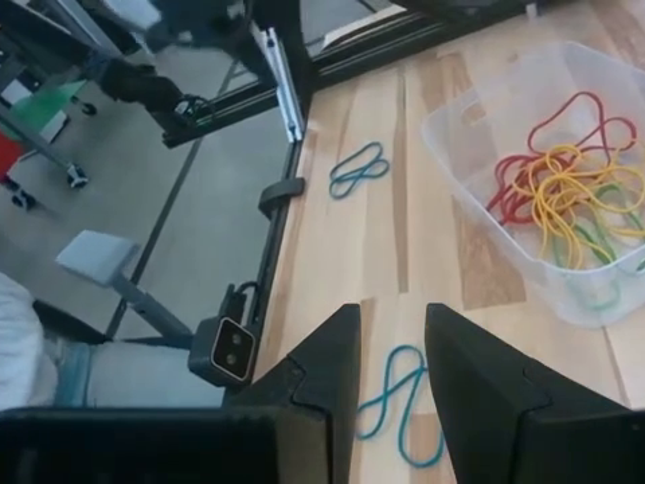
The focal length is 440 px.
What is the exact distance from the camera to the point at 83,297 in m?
2.221

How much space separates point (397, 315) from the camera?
35.1 centimetres

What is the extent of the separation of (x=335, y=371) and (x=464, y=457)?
0.032 metres

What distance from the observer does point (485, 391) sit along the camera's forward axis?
68mm

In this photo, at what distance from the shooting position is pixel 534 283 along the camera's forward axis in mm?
308

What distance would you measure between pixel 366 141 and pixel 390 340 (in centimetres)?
26.2

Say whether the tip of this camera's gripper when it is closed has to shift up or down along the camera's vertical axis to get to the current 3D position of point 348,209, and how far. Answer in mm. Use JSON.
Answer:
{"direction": "up", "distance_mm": 54}

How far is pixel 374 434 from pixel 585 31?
465 mm

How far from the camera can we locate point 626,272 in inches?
8.80

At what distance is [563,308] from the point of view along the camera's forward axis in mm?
279

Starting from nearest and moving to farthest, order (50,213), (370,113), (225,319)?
(225,319), (370,113), (50,213)

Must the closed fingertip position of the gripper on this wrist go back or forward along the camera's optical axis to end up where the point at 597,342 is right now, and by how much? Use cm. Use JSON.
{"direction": "forward", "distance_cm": 15.8}

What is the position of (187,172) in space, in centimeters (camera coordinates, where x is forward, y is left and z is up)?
(252.2, 75.5, 39.0)

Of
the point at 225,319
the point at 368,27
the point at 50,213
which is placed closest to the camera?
the point at 225,319

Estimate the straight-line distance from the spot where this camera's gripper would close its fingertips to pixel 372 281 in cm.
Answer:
27.8

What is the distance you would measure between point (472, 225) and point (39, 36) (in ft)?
2.038

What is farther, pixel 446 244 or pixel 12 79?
pixel 12 79

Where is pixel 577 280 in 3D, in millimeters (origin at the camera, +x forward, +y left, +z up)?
(224, -137, -21)

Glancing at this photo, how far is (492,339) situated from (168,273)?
2.048 m

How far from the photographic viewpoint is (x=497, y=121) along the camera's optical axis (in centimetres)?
43.1

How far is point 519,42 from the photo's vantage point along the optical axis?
1.618 feet

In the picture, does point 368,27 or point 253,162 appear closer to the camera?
point 368,27

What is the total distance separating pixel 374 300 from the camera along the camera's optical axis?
37.1 cm

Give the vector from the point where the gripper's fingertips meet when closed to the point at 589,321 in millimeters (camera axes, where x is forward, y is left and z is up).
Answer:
(167, -158, -33)

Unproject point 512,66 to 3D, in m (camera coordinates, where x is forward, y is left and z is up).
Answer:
(0.475, -0.214, 0.197)

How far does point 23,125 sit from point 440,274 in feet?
11.861

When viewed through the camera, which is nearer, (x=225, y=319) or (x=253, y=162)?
(x=225, y=319)
